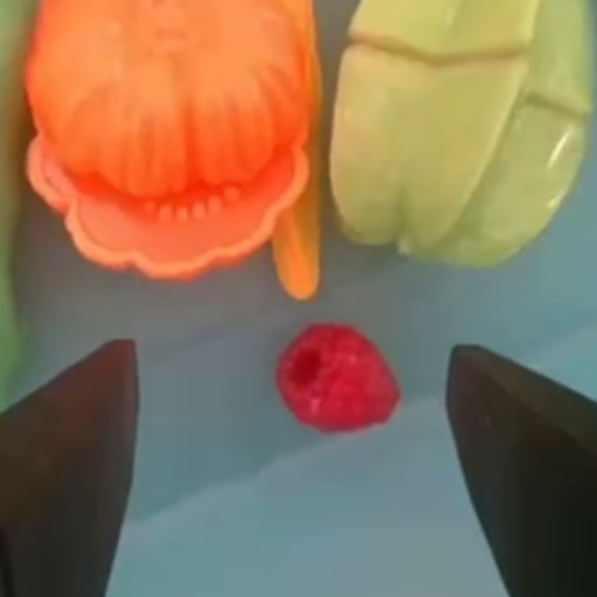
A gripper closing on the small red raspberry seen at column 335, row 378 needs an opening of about 2.6cm.
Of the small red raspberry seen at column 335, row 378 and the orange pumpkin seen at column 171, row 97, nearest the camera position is the orange pumpkin.
